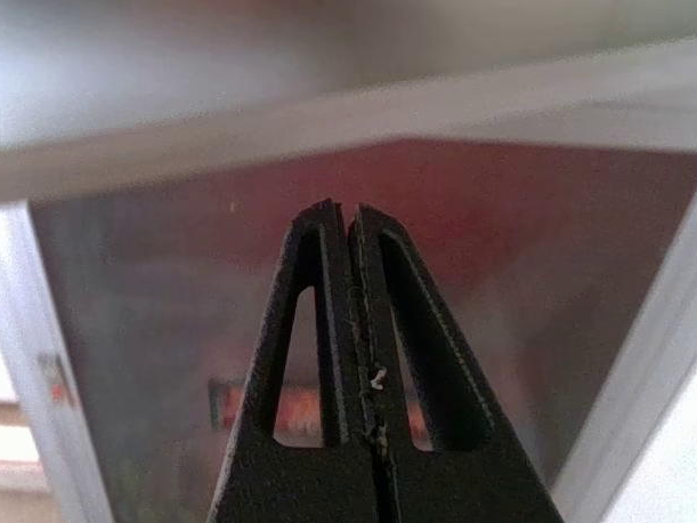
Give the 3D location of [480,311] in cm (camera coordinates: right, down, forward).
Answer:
(11.8, 4.5, 68.8)

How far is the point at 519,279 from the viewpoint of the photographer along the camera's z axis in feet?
2.178

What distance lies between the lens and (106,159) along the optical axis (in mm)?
361

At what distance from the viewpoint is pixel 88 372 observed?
76.1 centimetres

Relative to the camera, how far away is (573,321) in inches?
27.46

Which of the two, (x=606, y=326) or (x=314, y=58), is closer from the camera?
(x=314, y=58)

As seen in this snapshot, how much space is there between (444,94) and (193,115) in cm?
14.0

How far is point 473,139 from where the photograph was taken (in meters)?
0.568

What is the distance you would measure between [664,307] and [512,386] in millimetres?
162

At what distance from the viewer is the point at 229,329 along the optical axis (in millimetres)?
712

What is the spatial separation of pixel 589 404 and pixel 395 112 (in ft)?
1.567

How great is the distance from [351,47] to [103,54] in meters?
0.124

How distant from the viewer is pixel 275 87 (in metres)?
0.374

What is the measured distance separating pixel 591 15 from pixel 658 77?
7.3 centimetres

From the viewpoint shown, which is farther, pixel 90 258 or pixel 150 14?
pixel 90 258

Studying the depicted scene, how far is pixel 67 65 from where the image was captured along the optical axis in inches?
12.93

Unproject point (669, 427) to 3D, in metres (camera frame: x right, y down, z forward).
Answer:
(0.313, 0.163, 0.758)

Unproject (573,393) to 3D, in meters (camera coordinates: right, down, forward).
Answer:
(0.222, 0.132, 0.762)

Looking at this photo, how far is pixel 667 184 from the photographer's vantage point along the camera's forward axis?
596 millimetres

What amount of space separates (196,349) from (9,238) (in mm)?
209

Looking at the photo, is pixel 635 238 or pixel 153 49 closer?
pixel 153 49
